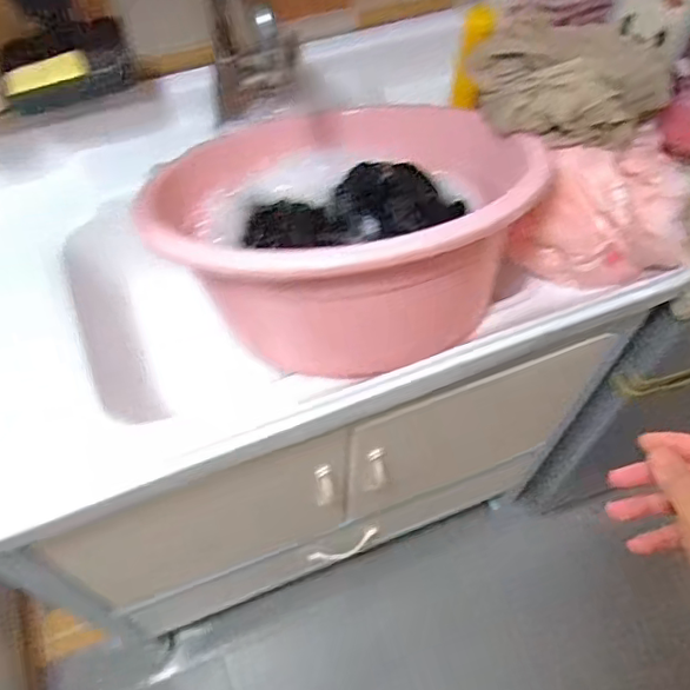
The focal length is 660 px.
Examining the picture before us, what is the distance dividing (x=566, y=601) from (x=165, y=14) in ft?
3.48

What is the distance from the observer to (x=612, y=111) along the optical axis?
0.64 meters

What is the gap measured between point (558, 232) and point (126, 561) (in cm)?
78.7

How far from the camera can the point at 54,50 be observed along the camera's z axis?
719mm

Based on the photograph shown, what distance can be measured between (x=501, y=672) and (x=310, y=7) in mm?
1093

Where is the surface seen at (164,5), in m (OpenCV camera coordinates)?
(-0.220, -0.414, 0.804)

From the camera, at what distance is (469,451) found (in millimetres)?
1143

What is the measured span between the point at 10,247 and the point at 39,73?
193 mm

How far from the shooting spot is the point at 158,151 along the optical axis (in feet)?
2.68

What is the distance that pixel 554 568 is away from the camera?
1111 mm

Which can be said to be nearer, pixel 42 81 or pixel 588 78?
pixel 588 78

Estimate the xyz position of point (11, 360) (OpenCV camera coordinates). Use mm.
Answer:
(-349, 17, 688)

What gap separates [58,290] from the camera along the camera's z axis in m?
0.75

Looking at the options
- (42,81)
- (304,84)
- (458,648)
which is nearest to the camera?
(42,81)

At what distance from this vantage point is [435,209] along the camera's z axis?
31.24 inches

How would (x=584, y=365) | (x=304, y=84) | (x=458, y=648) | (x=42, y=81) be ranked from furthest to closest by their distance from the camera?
(x=458, y=648) → (x=584, y=365) → (x=304, y=84) → (x=42, y=81)

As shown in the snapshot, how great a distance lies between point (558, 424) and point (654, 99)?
55.6 cm

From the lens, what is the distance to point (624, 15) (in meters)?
0.70

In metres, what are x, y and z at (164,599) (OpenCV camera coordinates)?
(-0.292, 0.411, 1.064)

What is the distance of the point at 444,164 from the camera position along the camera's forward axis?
785 millimetres

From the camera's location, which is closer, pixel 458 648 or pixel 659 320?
pixel 659 320

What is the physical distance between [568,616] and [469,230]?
30.65 inches

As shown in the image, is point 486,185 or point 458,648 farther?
point 458,648
